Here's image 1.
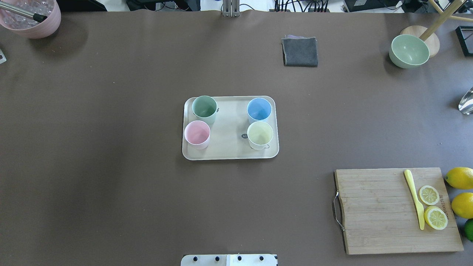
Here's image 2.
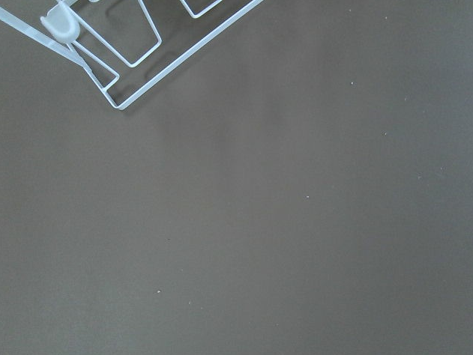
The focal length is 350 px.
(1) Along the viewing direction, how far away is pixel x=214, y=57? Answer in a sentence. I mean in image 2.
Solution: That's 38.4 cm.
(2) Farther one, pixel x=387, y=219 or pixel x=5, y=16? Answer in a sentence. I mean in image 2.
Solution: Pixel x=387, y=219 is further away.
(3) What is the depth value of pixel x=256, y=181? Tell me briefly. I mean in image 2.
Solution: About 38.9 cm.
